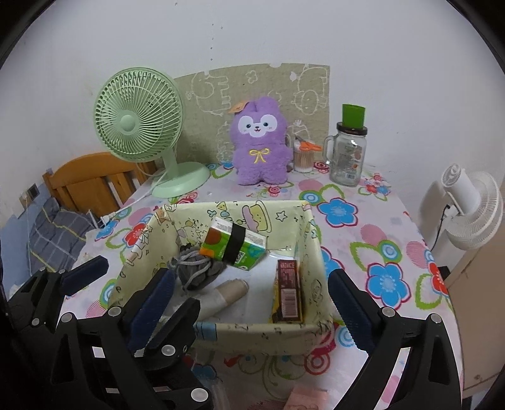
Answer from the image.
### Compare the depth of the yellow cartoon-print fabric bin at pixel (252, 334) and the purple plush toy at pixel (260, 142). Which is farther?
The purple plush toy

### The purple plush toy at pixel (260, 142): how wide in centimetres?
About 12.4 cm

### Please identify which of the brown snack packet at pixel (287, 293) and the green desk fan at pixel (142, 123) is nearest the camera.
The brown snack packet

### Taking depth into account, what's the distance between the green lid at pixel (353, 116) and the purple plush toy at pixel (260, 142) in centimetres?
About 21.3 cm

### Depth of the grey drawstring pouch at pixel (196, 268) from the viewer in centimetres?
About 23.4 cm

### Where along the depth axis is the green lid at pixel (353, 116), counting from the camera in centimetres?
About 32.3 cm

